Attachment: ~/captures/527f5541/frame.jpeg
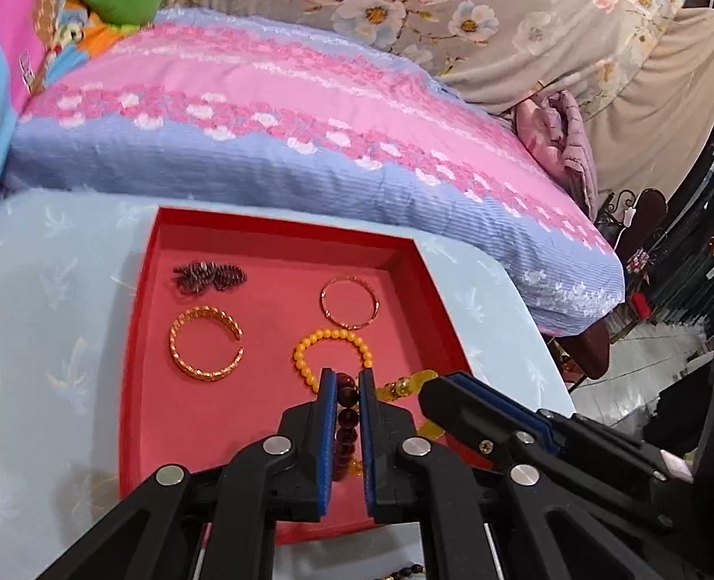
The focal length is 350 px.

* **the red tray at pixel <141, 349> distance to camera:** 20 centimetres.
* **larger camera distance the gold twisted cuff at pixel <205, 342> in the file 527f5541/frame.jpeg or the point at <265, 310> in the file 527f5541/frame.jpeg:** The point at <265, 310> in the file 527f5541/frame.jpeg.
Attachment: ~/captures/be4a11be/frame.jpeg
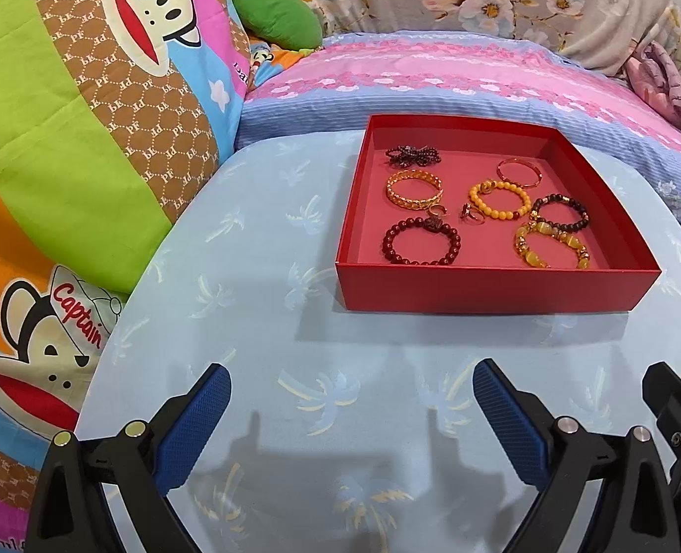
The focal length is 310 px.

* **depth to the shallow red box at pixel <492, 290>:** 17 centimetres.
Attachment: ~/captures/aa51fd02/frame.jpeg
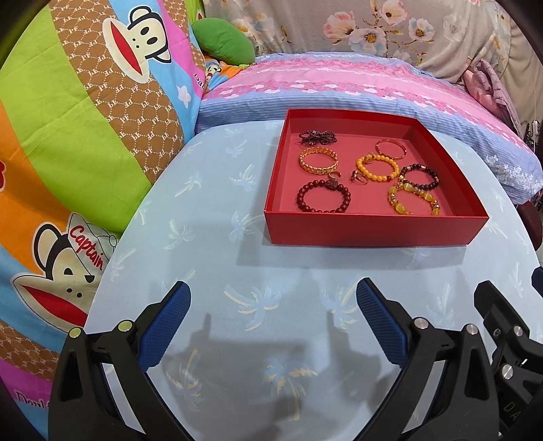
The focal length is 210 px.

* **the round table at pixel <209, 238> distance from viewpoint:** 23 centimetres.
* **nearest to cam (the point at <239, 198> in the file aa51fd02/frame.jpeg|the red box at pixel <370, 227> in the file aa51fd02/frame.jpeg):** The red box at pixel <370, 227> in the file aa51fd02/frame.jpeg.
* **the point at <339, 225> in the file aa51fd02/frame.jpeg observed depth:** 17 centimetres.
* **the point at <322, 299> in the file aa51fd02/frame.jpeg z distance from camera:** 17 centimetres.
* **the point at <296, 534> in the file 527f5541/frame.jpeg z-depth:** 17 centimetres.
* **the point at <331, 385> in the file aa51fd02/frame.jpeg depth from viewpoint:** 12 centimetres.
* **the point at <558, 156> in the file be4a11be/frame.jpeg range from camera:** 28 centimetres.
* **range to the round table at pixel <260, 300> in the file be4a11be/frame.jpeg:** 23 centimetres.
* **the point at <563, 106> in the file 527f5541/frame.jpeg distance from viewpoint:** 90 centimetres.
